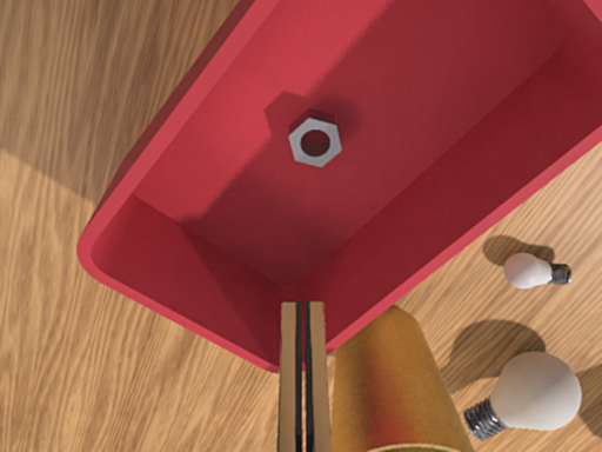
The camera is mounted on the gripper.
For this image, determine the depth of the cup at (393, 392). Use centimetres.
The camera is 30.3 centimetres from the cup at (393, 392).
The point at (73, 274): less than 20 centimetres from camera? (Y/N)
N
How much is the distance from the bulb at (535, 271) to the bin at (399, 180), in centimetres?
roughly 10.5 centimetres
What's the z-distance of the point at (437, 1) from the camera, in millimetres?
The depth is 254 millimetres.
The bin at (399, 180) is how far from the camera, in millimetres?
311 millimetres or so.
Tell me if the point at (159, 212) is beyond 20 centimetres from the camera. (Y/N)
Y
